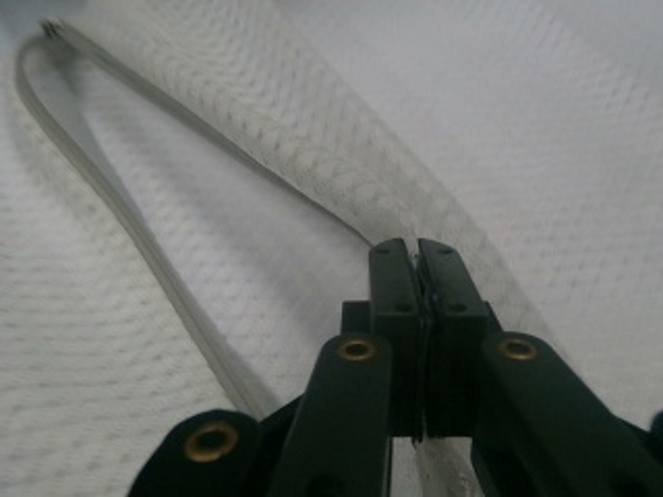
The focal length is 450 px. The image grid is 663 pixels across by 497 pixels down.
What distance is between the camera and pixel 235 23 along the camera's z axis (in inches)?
8.13

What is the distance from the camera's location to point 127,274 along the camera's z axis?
15.9cm

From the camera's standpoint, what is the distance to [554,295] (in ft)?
0.50

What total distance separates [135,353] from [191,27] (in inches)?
6.01

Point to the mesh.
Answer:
(608, 156)

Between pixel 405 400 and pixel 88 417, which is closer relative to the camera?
pixel 405 400

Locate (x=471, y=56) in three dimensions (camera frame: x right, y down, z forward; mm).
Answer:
(66, -90, 206)

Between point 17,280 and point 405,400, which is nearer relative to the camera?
point 405,400

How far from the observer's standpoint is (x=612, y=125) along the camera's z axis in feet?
0.59

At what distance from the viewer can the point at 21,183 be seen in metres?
0.18

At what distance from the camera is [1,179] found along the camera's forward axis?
7.27 inches

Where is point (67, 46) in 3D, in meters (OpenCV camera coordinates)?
(-0.120, -0.093, 0.217)

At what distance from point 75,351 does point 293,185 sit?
8.7 centimetres

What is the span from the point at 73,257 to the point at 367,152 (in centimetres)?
11.2

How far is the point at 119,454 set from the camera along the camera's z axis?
0.11 m

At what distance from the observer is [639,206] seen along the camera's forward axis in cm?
16.4

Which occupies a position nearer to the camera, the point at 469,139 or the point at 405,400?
the point at 405,400

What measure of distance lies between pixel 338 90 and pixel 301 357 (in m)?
0.11
